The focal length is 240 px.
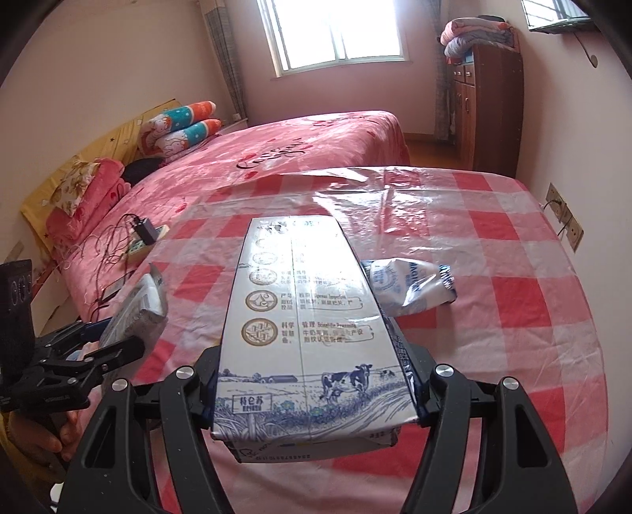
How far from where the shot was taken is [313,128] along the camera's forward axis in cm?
115.5

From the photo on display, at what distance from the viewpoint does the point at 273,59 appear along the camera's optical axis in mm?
1979

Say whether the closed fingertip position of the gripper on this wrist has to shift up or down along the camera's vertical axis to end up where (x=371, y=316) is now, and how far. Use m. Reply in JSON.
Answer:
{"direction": "up", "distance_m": 0.018}

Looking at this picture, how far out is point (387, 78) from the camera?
1.788 m

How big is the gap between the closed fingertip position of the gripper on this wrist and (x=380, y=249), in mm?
137

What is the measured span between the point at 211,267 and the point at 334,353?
25.4 centimetres

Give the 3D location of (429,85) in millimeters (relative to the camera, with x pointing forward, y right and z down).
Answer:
(1674, 1049, -1665)

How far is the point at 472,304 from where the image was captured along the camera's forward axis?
0.170 m

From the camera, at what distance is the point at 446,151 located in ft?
5.914

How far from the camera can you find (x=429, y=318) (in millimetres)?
173

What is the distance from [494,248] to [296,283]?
0.736 ft

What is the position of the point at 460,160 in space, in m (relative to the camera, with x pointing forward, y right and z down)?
(1.536, 1.106, -0.789)

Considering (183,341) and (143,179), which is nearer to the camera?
(183,341)

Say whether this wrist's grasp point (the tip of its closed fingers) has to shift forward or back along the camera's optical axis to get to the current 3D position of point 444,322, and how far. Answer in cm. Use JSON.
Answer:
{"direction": "forward", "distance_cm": 3.7}

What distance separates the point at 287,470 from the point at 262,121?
10.301 feet

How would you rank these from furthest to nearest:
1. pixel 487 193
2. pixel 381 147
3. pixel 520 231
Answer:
pixel 381 147, pixel 487 193, pixel 520 231

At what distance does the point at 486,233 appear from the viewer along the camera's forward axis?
0.733 ft

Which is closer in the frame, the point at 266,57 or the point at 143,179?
the point at 143,179

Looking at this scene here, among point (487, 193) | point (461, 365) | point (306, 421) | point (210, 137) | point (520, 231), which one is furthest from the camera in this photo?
point (210, 137)

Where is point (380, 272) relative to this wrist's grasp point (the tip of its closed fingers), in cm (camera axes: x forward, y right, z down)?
(6.0, 4.8, -2.8)

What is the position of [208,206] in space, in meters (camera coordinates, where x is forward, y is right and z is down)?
(0.424, -0.209, -0.106)

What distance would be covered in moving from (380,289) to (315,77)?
105.91 inches

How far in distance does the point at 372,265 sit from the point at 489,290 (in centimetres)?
11.0

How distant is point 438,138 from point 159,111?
2794 millimetres

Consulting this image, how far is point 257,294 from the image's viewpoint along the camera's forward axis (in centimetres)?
8.5

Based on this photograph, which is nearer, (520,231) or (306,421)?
(306,421)

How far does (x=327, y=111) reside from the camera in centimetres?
225.6
